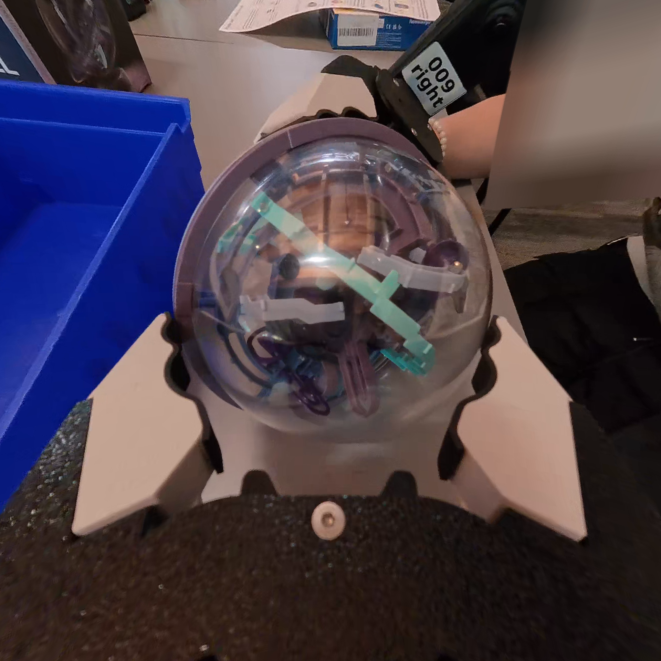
How much more distant from the viewpoint is the point at (482, 292) than the point at (336, 554)? 3 inches
What's the range from the camera to the point at (61, 93)? 8 inches
Is the gap between the camera and the point at (321, 367) smaller than 10 inches? (Y/N) Y
Which is at a greater distance from the camera, the point at (255, 238) or the point at (619, 318)? the point at (619, 318)
For this image, determine the depth of the point at (644, 449). 12 inches
distance from the point at (336, 554) to the point at (619, 318)? 20 inches
